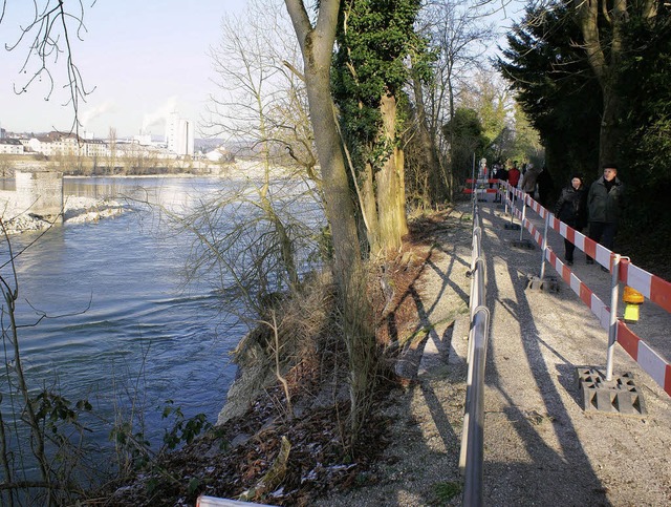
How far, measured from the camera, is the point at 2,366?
12.9 metres

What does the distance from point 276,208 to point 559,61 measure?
966 centimetres

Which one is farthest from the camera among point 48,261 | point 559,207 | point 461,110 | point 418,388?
point 461,110

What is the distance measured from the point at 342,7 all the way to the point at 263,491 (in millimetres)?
11143

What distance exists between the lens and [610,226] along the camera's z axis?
35.5 ft

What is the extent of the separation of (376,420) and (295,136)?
10.5m

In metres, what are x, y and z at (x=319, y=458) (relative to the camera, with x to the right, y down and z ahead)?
(-0.14, 1.80, 5.56)

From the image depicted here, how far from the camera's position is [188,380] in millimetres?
13281

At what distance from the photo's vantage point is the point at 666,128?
1080 centimetres

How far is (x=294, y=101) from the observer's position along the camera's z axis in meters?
15.4

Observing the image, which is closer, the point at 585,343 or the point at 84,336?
the point at 585,343

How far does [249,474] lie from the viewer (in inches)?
235

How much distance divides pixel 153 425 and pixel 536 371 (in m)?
6.93

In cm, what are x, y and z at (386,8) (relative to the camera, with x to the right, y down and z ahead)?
(108, -519, 1345)

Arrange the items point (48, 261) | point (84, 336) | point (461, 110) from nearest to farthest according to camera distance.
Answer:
1. point (84, 336)
2. point (48, 261)
3. point (461, 110)

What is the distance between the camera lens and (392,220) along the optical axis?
15086 mm

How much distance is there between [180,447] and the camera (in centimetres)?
930

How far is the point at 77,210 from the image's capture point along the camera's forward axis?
52062 millimetres

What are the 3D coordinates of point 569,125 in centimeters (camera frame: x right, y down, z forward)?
(696, -380, 1881)

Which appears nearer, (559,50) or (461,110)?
(559,50)

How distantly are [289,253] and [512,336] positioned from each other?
7630mm

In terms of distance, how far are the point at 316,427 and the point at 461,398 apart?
5.44 ft

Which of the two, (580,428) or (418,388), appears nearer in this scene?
(580,428)
